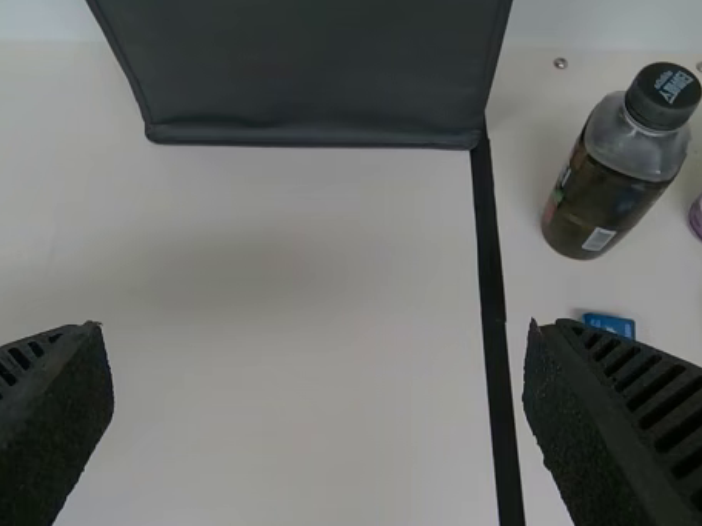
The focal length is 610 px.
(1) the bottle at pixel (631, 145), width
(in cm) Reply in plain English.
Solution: Edge to edge, the bottle at pixel (631, 145) spans 6.6 cm.
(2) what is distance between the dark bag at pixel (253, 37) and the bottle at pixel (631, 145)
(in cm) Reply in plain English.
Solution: The estimated distance from the bottle at pixel (631, 145) to the dark bag at pixel (253, 37) is 27.4 cm.
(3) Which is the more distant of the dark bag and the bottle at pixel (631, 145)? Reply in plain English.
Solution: From the camera's viewpoint, the farther of the dark bag and the bottle at pixel (631, 145) is the dark bag.
